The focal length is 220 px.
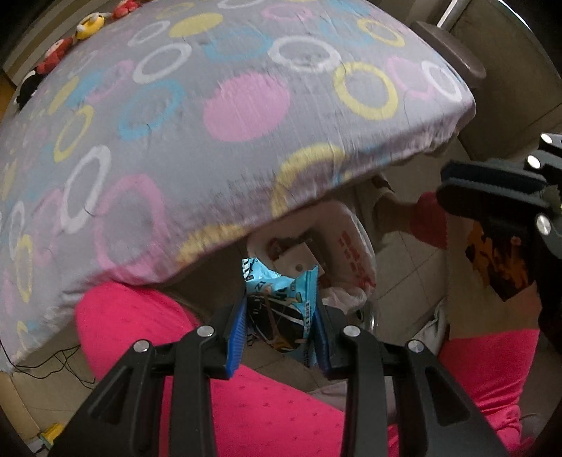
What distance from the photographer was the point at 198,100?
0.202 meters

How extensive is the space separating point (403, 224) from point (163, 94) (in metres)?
0.578

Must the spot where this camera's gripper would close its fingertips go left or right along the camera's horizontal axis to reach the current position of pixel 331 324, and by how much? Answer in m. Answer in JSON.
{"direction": "right", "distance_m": 0.022}

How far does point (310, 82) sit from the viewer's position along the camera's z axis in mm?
209

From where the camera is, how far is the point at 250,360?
1.903 ft

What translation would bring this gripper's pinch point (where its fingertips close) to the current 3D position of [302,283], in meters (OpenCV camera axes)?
(0.010, -0.015, -0.042)

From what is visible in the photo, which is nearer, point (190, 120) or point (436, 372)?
point (436, 372)

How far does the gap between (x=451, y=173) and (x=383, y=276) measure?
2.117 feet

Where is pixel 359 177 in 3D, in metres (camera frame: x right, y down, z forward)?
(0.102, -0.075, 0.255)

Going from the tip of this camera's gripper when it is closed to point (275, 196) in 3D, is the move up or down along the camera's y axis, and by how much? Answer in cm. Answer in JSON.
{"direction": "up", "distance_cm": 7.4}

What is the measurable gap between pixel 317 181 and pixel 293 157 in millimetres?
37

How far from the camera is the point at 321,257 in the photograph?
57.7cm

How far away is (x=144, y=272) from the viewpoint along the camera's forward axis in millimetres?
192

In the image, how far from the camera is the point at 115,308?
153 mm

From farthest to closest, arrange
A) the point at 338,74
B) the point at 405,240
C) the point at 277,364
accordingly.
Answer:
1. the point at 405,240
2. the point at 277,364
3. the point at 338,74

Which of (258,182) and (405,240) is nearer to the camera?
(258,182)

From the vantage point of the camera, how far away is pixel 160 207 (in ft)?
0.606

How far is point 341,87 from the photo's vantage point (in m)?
0.211

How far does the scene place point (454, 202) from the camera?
66 millimetres

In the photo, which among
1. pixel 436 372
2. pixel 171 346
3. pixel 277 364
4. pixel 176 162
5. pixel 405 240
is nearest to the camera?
pixel 436 372

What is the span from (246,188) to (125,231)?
5.18 inches

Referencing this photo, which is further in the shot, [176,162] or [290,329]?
[176,162]

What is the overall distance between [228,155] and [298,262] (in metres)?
0.404

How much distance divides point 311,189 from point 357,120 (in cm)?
9.8

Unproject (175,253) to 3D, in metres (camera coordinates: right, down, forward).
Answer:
(-0.103, 0.017, 0.196)

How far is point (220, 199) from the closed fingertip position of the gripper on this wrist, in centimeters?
10.7

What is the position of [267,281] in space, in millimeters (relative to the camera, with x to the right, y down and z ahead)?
(-6, 22, 104)
